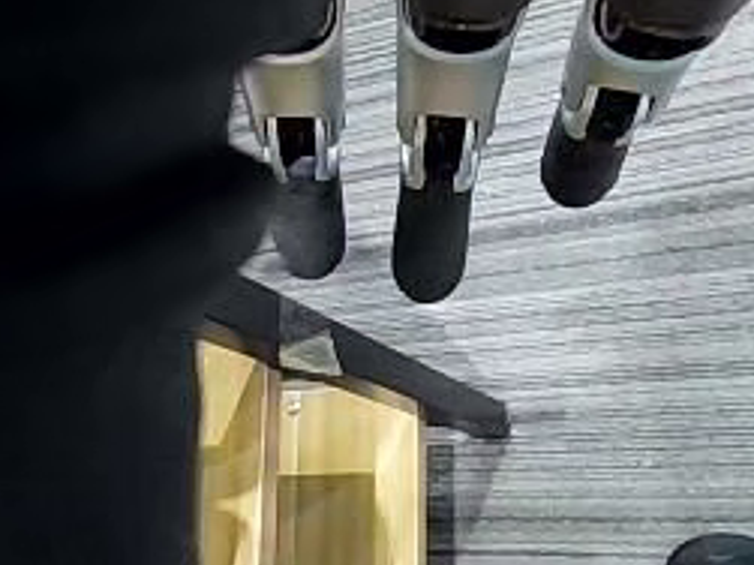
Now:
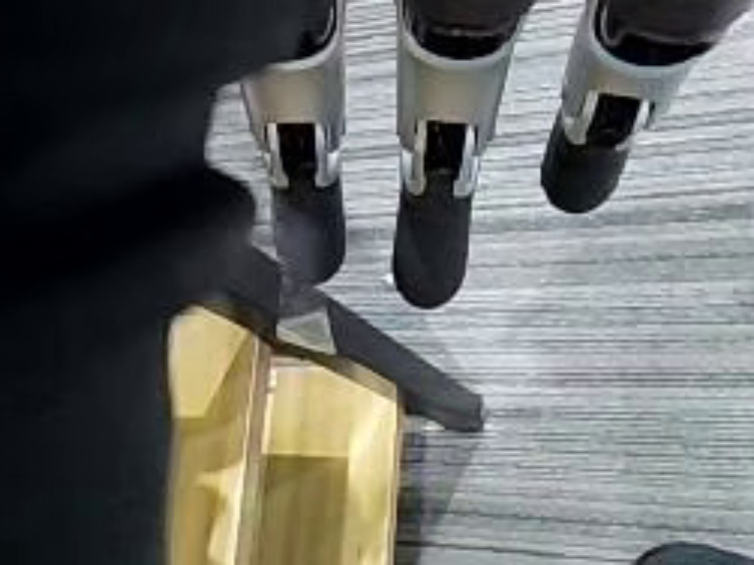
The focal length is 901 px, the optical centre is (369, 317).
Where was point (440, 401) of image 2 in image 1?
[462, 410]
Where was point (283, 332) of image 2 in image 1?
[287, 358]
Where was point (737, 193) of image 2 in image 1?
[744, 180]
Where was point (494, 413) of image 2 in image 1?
[518, 418]
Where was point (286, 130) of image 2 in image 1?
on the gripper
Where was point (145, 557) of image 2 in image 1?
on the gripper
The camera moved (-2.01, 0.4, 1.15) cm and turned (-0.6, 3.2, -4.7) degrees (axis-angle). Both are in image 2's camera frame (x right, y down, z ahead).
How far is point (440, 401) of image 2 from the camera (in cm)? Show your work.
Match in image 1: (462, 410)
Lens distortion: small
With the camera's turn undone = (462, 410) rotated by (0.6, -3.2, 4.7) degrees = (404, 405)
Disparity in x = 404 - 440 = -36 px
Pixels from centre = 404 - 369 = 35 px
Depth = (focal length * move right - pixels from centre * move ahead) / disparity = (901 * (-2.01) - 35 * 1.15) / (-36) = (-1811.01 - 40.25) / (-36) = -1851.26 / (-36) = 51.4 cm
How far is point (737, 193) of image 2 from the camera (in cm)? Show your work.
Match in image 1: (744, 180)
Lens distortion: small
With the camera's turn undone = (744, 180) rotated by (0.6, -3.2, 4.7) degrees = (697, 202)
Disparity in x = 697 - 737 = -40 px
Pixels from centre = 697 - 369 = 328 px
Depth = (focal length * move right - pixels from centre * move ahead) / disparity = (901 * (-2.01) - 328 * 1.15) / (-40) = (-1811.01 - 377.2) / (-40) = -2188.21 / (-40) = 54.7 cm
